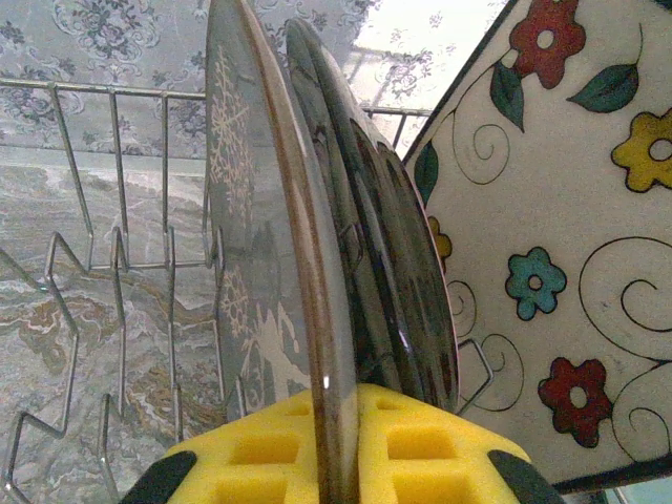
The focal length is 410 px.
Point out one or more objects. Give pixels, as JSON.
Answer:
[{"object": "deer plate", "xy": [253, 264]}]

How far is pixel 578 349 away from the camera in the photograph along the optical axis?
0.190 metres

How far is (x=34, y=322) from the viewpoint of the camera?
24.2 centimetres

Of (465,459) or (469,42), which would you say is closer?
(465,459)

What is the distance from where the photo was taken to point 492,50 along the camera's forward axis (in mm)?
226

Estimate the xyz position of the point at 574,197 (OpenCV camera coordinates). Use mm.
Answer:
(113, -26, 193)

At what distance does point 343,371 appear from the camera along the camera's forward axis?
61 mm

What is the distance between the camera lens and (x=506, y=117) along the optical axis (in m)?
0.225

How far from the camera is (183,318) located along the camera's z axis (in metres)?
0.270

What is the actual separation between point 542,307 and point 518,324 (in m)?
0.018

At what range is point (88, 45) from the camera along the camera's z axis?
0.281 metres

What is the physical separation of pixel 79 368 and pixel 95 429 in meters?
0.038

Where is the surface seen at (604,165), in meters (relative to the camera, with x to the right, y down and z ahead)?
(0.118, -0.039, 0.180)

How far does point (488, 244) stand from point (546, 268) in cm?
3.9

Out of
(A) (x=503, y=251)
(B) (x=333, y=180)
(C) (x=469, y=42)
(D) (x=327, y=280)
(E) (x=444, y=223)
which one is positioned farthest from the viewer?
(C) (x=469, y=42)

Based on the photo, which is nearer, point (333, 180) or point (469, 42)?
point (333, 180)

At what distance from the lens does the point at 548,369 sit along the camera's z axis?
203 mm

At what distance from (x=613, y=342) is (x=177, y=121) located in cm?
33.8
